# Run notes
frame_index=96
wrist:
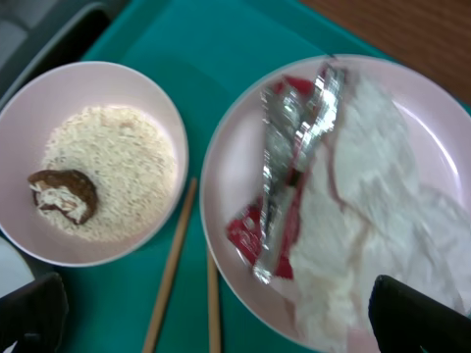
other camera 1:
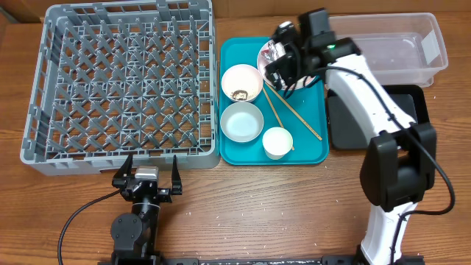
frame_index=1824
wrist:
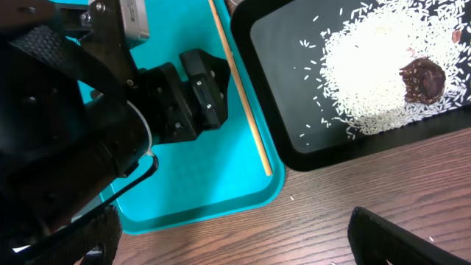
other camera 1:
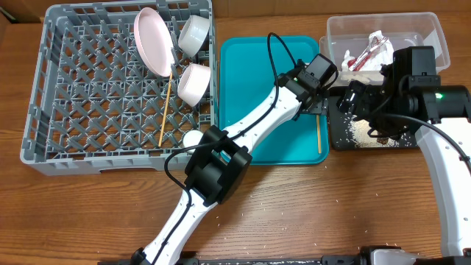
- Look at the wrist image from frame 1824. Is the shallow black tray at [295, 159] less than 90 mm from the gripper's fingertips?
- no
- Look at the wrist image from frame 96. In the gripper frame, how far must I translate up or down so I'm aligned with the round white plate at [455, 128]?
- Should be 14 mm up.
